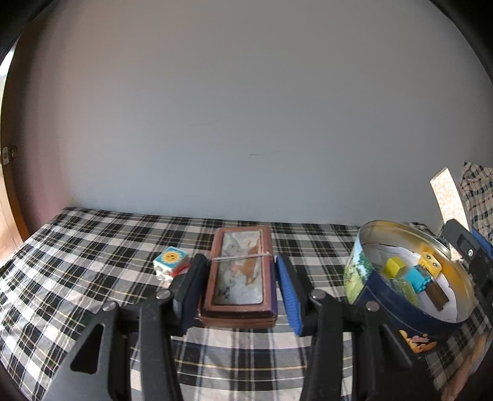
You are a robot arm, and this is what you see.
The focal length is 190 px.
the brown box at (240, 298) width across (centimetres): 3.7
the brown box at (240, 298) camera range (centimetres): 9.2
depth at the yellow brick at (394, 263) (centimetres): 22.2
